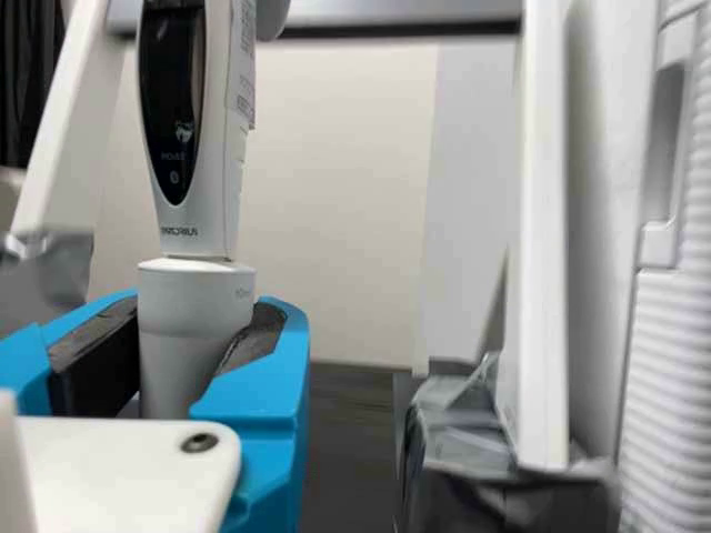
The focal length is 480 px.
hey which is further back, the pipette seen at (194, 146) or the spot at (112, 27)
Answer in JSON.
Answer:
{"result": "spot at (112, 27)"}
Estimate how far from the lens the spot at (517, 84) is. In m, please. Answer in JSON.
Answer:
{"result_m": 0.266}
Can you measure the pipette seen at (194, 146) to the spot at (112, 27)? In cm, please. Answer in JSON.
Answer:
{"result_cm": 25.2}
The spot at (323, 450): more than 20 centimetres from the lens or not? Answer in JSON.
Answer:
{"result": true}
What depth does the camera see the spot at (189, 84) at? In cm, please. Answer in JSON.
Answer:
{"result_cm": 10.4}
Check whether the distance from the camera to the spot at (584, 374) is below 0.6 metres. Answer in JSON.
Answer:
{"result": true}
